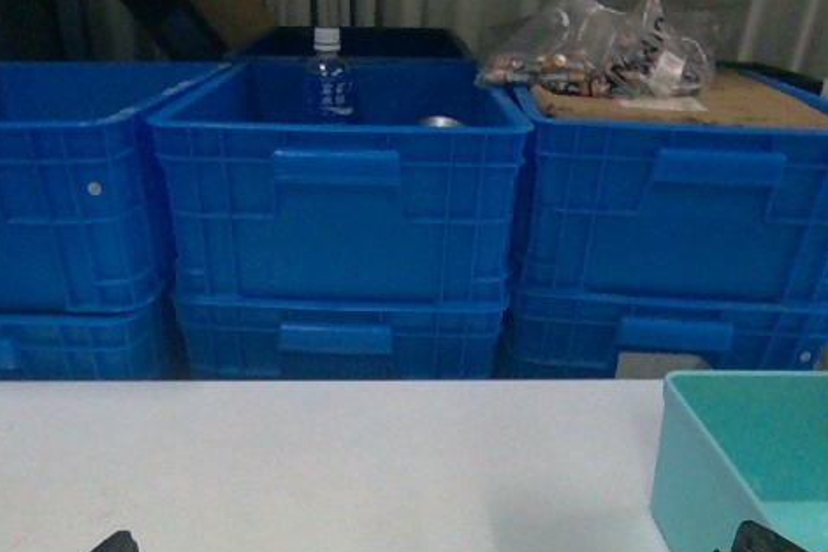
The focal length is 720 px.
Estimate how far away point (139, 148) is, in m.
0.575
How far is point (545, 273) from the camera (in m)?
0.661
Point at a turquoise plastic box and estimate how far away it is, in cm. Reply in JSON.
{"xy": [767, 473], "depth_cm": 46.8}
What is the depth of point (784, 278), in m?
0.646
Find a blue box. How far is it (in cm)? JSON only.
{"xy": [371, 210], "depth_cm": 59.4}
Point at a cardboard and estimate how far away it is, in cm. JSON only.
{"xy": [735, 101], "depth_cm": 75.3}
